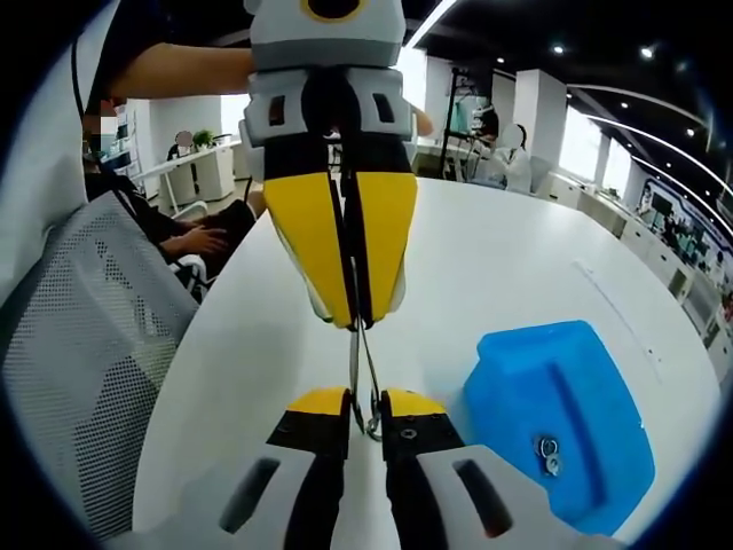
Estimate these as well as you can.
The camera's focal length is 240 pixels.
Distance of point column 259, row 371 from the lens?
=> 16.2 centimetres
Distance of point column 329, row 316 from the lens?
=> 7.1 centimetres
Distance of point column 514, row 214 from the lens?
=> 49.8 centimetres
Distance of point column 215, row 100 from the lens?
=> 288.5 centimetres
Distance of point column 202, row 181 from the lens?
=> 253.2 centimetres
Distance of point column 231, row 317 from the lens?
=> 20.2 centimetres
